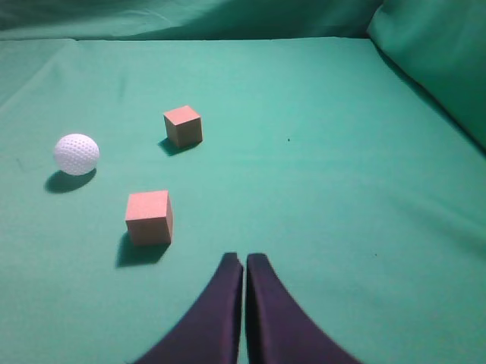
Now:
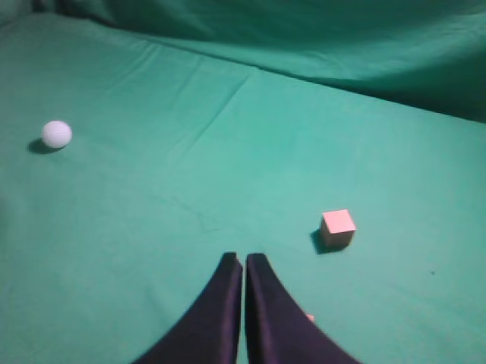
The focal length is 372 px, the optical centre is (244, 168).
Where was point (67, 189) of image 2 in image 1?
out of view
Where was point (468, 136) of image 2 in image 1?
[291, 45]
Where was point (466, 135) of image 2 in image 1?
[289, 44]
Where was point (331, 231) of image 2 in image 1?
[175, 123]
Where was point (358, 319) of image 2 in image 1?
[225, 193]
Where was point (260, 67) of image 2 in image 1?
[76, 39]
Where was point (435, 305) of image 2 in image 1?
[298, 160]
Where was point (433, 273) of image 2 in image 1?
[289, 139]
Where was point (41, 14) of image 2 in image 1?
out of view
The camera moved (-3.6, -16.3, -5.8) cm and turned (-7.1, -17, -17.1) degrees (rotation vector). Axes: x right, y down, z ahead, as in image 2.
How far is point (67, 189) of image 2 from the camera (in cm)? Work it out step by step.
Match in image 1: out of view, so can't triangulate
Depth by eye ≈ 50.9 cm
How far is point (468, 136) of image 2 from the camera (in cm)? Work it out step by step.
Match in image 1: (291, 45)
Lens distortion: small
Without the rotation = (291, 45) rotated by (7.1, 17, 17.1) degrees = (464, 16)
Shift in y = 16 - 136 = -120 px
Pixels from centre = 16 - 168 = -152 px
Depth = (focal length · move down - pixels from centre · move ahead) / shift = (372 · (-16.3) - (-152) · (-5.8)) / (-120) = (-6063.6 - 881.6) / (-120) = -6945.2 / (-120) = 57.9 cm
